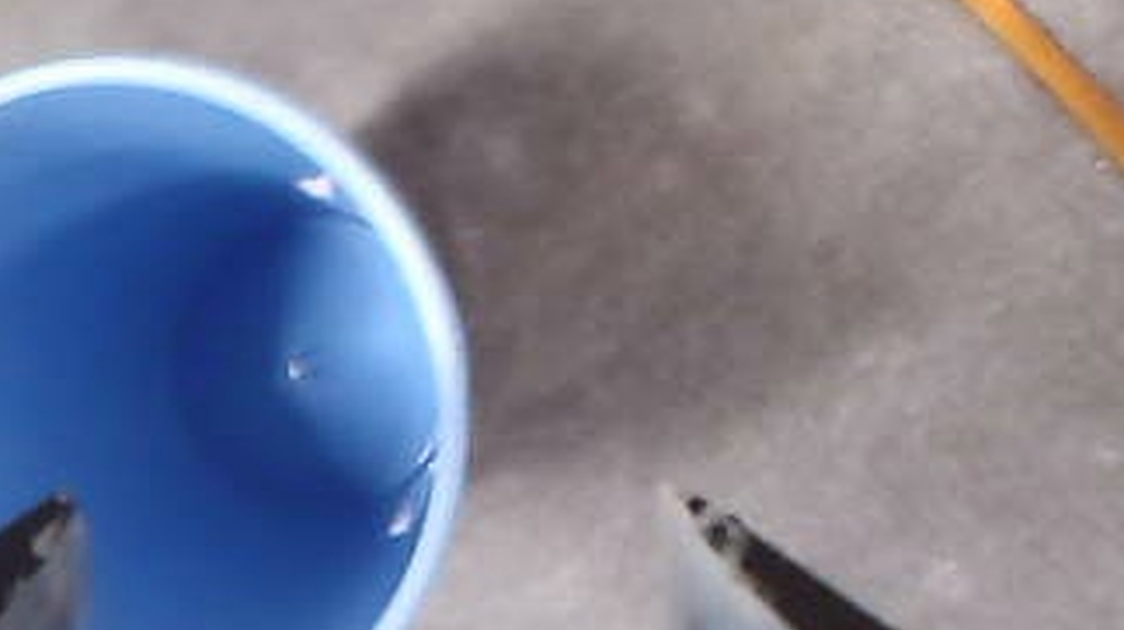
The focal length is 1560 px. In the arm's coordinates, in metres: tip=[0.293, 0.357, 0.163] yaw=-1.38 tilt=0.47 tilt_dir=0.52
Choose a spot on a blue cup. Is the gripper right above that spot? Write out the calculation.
Blue cup: pixel (120, 283)
Where the gripper would land: (459, 493)
Gap right in the image ~ -0.065 m
Gap up in the image ~ 0.027 m
Image right, in the arm's axes = (cos(yaw), sin(yaw)) = (cos(-1.38), sin(-1.38)) = (0.190, -0.982)
Image up, in the arm's axes = (-sin(yaw), cos(yaw)) = (0.982, 0.190)
Move = gap right * image right + gap up * image up = -0.065 * (0.190, -0.982) + 0.027 * (0.982, 0.190) = (0.014, 0.069) m
New position = tip + move = (0.293, 0.357) + (0.014, 0.069) = (0.307, 0.426) m
Distance to move = sqrt(0.014**2 + 0.069**2) = 0.070 m
Lined up (within 0.02 m)? 0.070 >= 0.02, so no
